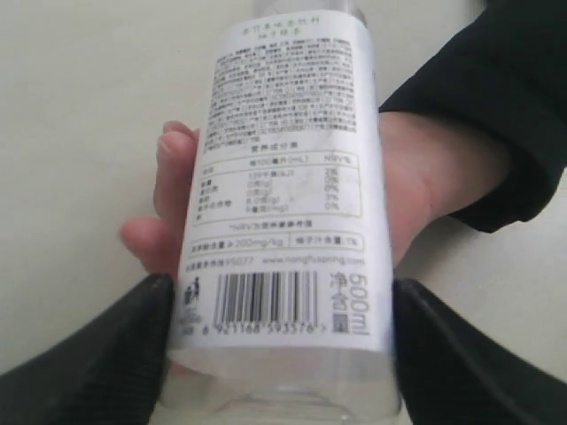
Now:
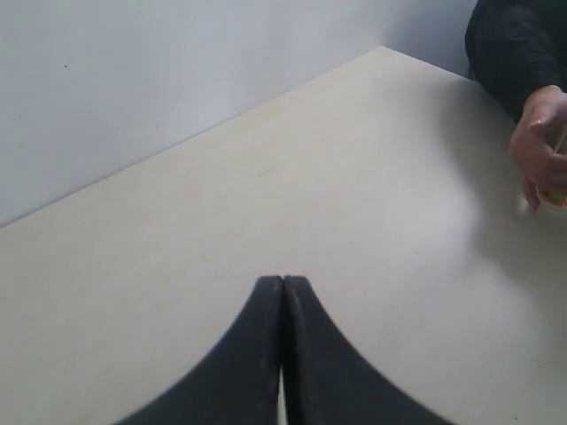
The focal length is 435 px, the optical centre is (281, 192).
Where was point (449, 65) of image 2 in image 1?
out of view
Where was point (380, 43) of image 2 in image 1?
out of view
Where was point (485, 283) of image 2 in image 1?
[550, 235]
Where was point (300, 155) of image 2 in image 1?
out of view
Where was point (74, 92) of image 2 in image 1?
out of view
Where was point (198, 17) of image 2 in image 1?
out of view
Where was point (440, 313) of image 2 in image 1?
[468, 281]
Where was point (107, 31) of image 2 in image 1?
out of view
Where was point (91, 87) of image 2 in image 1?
out of view
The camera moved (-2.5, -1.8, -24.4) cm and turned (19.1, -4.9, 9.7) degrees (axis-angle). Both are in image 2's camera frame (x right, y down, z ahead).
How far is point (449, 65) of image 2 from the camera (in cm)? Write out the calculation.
Match in image 1: out of view, so can't triangulate
Depth by eye ≈ 123.6 cm
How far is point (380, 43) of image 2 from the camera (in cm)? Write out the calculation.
Match in image 1: out of view, so can't triangulate
Depth by eye ≈ 92.8 cm
